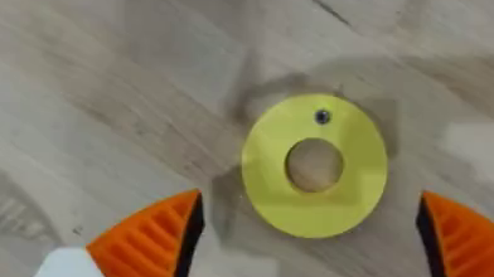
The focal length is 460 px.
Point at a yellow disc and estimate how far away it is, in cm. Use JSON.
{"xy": [314, 165], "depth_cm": 29.6}
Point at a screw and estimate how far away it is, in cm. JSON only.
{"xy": [324, 116], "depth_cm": 27.6}
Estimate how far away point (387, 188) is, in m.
0.299
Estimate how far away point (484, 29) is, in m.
0.279
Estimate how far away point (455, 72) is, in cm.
28.4
